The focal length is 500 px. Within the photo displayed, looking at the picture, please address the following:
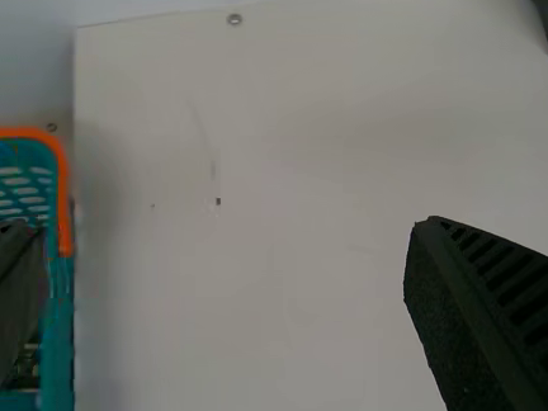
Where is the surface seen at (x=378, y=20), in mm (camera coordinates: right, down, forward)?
(110, -194, 514)

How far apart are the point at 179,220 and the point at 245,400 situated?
15.7cm

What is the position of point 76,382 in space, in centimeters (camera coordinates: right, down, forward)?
(-15.3, 13.7, 38.1)

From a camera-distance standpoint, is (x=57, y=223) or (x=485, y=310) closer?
(x=485, y=310)

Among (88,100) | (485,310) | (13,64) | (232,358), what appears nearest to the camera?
(485,310)

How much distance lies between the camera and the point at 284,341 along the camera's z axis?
1.291 ft

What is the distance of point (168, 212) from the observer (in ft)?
1.422

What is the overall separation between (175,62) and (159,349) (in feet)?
0.910

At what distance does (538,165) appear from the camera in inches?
17.81

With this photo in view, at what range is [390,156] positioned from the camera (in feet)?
1.492

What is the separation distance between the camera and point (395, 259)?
1.375 ft

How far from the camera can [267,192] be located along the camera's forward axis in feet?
1.447

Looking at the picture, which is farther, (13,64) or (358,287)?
(13,64)

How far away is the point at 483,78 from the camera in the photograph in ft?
1.602

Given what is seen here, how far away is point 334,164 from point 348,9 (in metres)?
0.185

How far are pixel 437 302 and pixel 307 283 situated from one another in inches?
12.47

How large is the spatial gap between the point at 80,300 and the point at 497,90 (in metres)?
0.430

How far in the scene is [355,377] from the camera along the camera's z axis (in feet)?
1.260

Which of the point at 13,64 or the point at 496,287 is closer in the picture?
the point at 496,287

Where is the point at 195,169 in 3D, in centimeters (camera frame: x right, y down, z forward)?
(-7.1, -3.3, 44.9)

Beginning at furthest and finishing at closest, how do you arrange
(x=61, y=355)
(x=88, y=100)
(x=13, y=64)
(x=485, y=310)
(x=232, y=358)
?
(x=13, y=64) → (x=88, y=100) → (x=232, y=358) → (x=61, y=355) → (x=485, y=310)

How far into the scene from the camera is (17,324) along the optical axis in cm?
9.7

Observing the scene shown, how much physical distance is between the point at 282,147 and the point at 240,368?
196 millimetres
